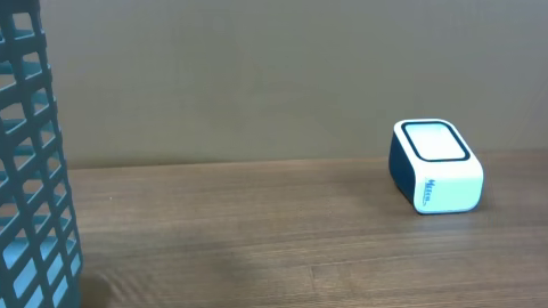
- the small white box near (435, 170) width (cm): 11.9
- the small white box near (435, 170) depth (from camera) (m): 0.450
